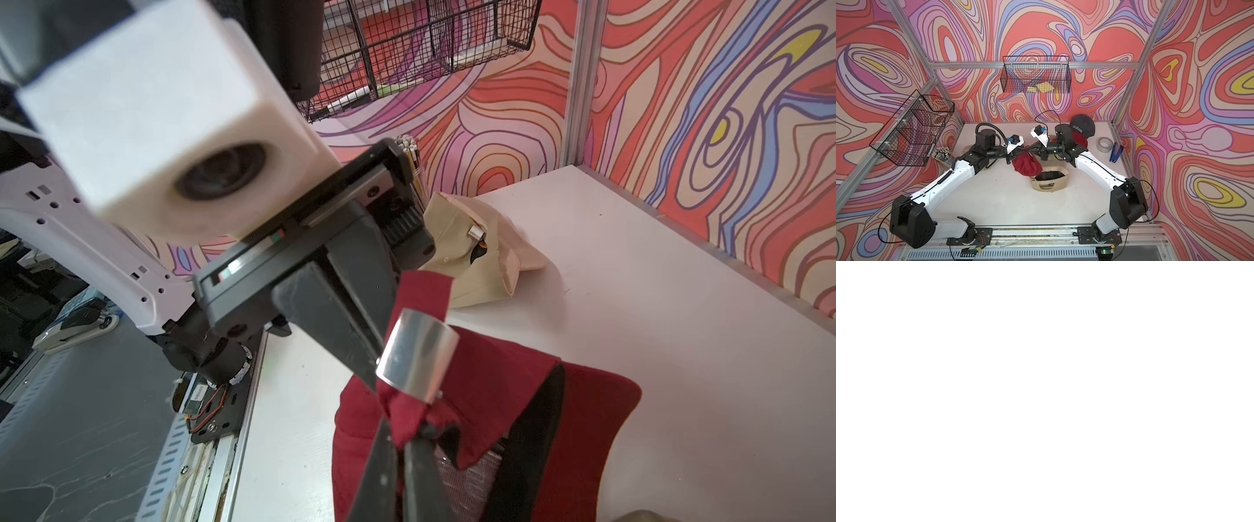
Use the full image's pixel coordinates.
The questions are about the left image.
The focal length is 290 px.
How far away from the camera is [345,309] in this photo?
115 mm

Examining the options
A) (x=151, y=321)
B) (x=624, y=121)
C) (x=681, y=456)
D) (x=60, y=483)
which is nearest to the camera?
(x=681, y=456)

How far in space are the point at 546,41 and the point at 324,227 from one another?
0.669 meters

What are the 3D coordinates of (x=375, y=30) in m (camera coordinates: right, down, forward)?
(-0.075, -0.366, 0.494)

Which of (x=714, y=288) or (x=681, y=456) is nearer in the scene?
(x=681, y=456)

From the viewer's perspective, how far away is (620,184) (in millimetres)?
632

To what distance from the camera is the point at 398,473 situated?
7.2 centimetres

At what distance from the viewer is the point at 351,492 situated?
0.125 metres

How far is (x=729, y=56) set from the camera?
40.7 centimetres

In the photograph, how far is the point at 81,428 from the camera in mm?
444

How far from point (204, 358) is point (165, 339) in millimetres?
60

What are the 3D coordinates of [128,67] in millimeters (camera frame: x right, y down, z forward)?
(-50, -31, 48)

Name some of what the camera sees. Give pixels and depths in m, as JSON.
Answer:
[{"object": "red strap", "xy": [407, 419], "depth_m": 0.082}]

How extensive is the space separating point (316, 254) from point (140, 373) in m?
0.628

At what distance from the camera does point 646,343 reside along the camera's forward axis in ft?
1.251

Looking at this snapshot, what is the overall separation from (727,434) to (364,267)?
40.8cm

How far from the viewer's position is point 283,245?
124 millimetres

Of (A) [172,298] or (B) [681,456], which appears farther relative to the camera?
(A) [172,298]
